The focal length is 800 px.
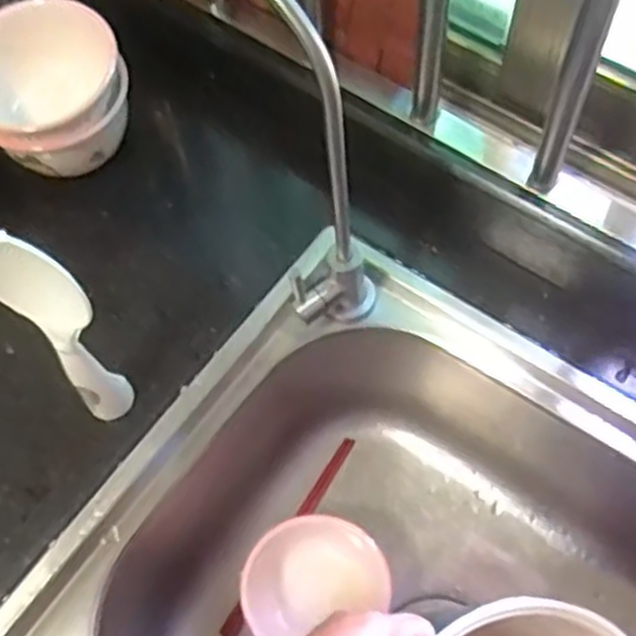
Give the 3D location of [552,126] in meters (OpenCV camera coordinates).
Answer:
(0.147, -0.120, 0.510)

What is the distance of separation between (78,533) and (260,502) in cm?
19.9

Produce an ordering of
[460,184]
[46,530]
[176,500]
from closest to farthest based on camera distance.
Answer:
1. [46,530]
2. [460,184]
3. [176,500]

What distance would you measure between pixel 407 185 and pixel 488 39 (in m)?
0.120

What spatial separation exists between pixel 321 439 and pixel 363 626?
285 millimetres

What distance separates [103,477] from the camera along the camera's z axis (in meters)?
0.537

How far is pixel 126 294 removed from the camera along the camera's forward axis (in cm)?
59.1

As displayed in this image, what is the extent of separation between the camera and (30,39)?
61.5 cm

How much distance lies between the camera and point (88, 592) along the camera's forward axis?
514mm

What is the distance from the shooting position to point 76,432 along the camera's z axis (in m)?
0.552

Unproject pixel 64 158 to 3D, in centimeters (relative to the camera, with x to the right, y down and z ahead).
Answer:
(-18.5, -11.6, 60.5)

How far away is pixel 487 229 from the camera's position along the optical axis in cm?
57.8

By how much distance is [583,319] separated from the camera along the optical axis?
56.3 cm

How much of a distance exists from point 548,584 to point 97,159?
0.506 metres

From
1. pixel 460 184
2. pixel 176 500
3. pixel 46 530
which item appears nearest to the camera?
pixel 46 530

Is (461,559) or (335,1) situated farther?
(461,559)

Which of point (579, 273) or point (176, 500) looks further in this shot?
point (176, 500)

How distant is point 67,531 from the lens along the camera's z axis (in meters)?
0.519

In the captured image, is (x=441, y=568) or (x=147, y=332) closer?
(x=147, y=332)

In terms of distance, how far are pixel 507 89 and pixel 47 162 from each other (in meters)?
0.341

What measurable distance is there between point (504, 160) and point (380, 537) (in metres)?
0.337

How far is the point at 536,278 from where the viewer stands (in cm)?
57.3

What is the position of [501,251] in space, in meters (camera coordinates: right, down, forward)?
(0.131, -0.047, 0.578)
